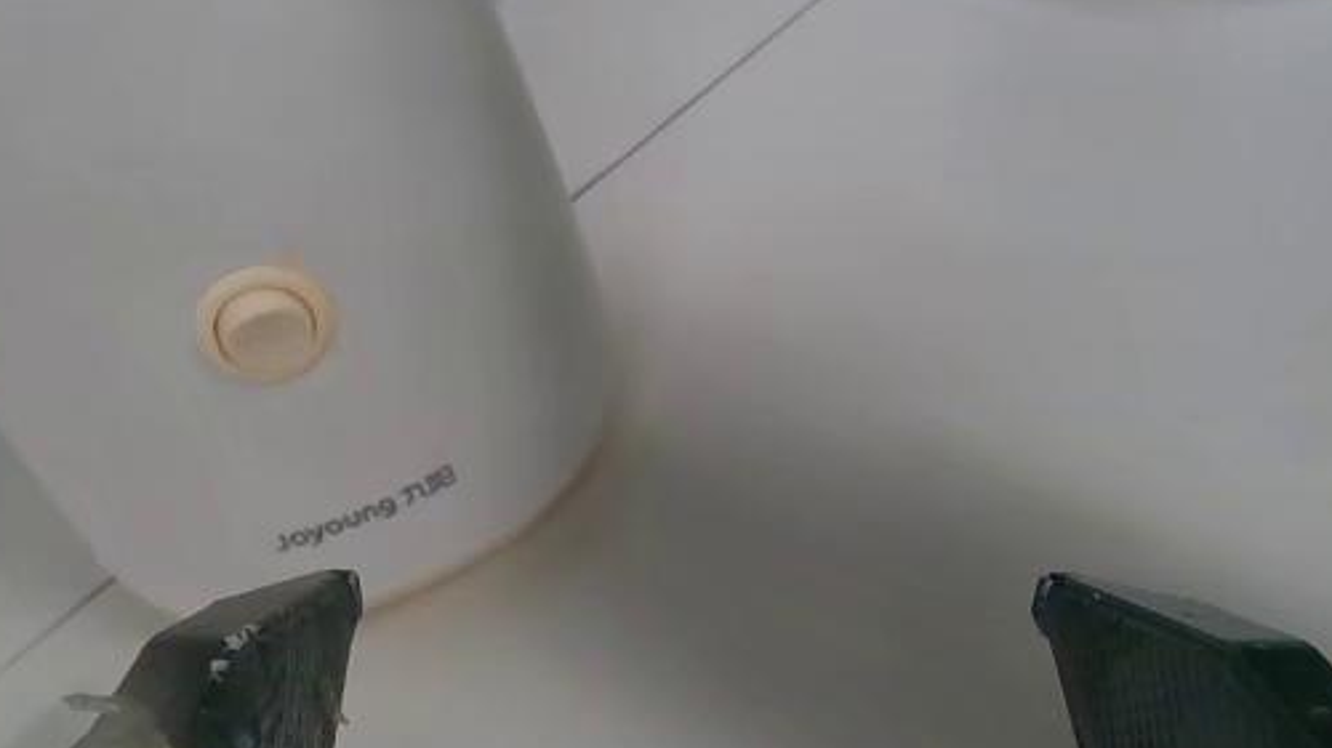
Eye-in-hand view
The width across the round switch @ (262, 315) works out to 2.2 cm.
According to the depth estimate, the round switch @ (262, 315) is 17.9 cm from the camera.
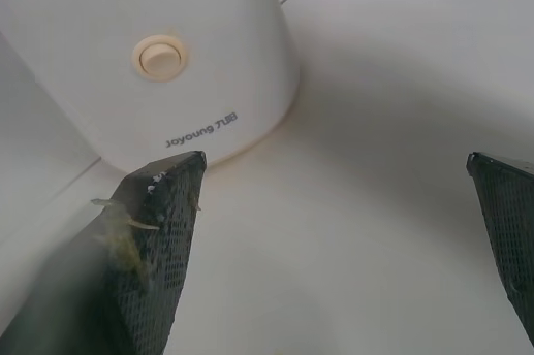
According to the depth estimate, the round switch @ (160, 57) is 17.6 cm from the camera.
